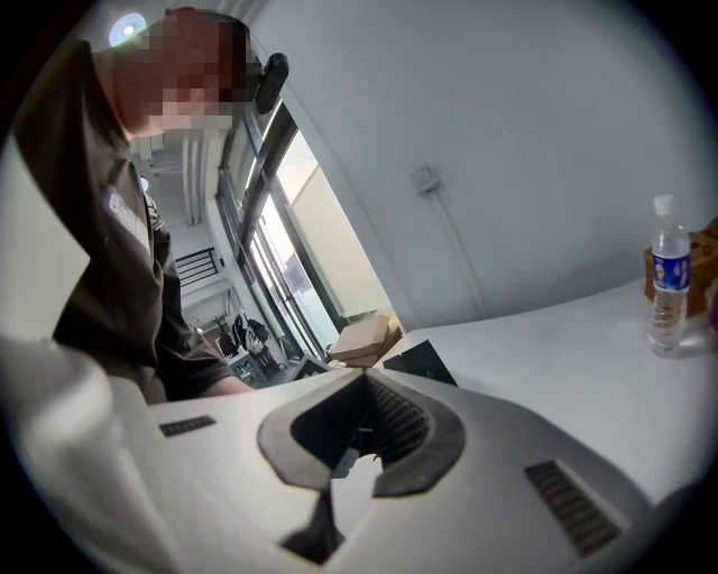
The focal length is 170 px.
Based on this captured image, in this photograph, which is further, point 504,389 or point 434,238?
point 434,238

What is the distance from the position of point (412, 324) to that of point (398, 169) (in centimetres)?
63.9

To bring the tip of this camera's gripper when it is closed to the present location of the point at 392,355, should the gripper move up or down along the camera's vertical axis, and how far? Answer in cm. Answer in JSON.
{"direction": "down", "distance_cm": 18.8}

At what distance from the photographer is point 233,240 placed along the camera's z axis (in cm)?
303.4

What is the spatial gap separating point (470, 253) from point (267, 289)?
9.443ft

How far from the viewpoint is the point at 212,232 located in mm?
3063

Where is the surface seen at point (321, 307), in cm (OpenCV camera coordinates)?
(-42.6, 22.7, 175.9)

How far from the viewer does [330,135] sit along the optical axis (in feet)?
2.055

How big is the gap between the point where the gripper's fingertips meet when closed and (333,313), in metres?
1.559

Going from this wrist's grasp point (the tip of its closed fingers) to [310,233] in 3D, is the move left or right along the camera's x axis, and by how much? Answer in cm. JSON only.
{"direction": "left", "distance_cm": 46.6}

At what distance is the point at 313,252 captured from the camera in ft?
5.089

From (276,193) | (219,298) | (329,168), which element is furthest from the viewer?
(219,298)

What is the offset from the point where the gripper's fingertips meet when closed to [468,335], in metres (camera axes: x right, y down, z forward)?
(0.326, 0.095, 0.340)

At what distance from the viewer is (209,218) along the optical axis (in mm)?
2982

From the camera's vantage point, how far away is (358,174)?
633 mm

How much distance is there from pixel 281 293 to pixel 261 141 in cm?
193.4

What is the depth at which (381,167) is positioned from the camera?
1.856 feet

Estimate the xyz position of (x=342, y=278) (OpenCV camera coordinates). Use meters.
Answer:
(-0.161, -0.067, 1.435)

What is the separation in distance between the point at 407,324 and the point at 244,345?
11.469ft

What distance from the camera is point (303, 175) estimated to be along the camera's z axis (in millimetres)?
1283

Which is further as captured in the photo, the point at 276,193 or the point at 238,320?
the point at 238,320

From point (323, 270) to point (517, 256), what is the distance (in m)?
1.422

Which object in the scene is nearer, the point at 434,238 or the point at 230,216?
the point at 434,238

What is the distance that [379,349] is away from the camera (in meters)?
0.640

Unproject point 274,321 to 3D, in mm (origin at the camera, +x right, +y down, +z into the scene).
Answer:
(-1748, 699, 3134)

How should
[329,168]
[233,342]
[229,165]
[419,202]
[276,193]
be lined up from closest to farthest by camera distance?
[419,202] < [329,168] < [276,193] < [229,165] < [233,342]

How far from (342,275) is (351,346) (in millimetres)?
812
